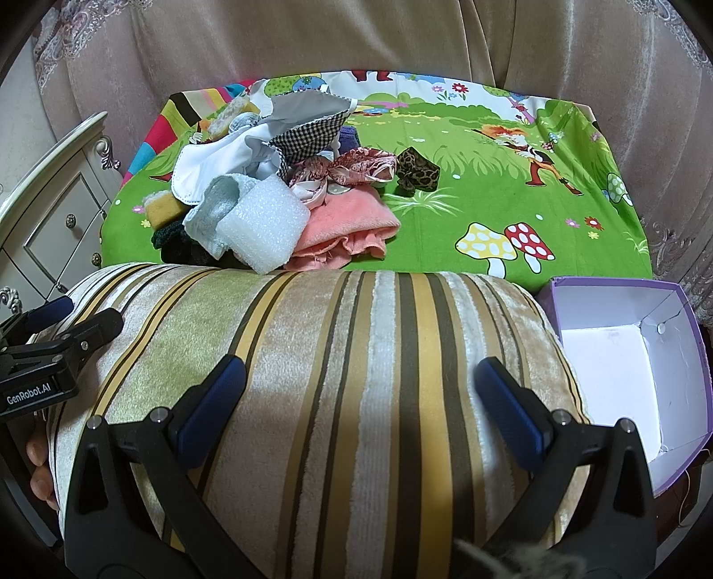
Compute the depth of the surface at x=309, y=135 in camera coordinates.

Approx. 7.7 inches

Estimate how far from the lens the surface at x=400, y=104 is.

Approx. 21.5 inches

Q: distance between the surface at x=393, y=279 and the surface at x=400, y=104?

Approx. 22.3 inches

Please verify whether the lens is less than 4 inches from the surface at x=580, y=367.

Nope

